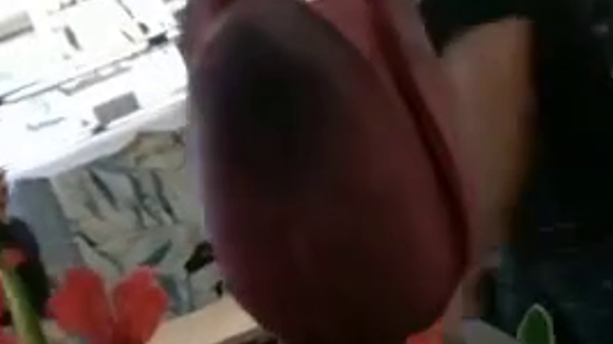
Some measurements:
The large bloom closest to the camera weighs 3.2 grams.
Is the spot at pixel column 164, row 152 less than 380 centimetres away from where the picture was taken? Reply YES or NO. NO.
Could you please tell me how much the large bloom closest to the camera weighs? It weighs 3.2 grams.
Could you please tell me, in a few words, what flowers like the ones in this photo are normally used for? Decoration or giving as gifts
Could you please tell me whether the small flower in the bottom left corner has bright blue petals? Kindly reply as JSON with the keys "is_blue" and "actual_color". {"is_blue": false, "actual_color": "red"}
How far is the dark red tulip located at column 322, row 147 from where the picture was taken? Report lengths in cm. No need to be exact. Write numbers in words. Nine centimetres.
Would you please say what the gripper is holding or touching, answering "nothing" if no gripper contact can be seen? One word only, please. Nothing
Roughly how far is the dark red tulip located at column 322, row 147 from the spot at pixel column 109, row 95 in the actual scene? Report lengths in cm. No need to be exact. Write numbers in words. Four hundred ninety-four centimetres.
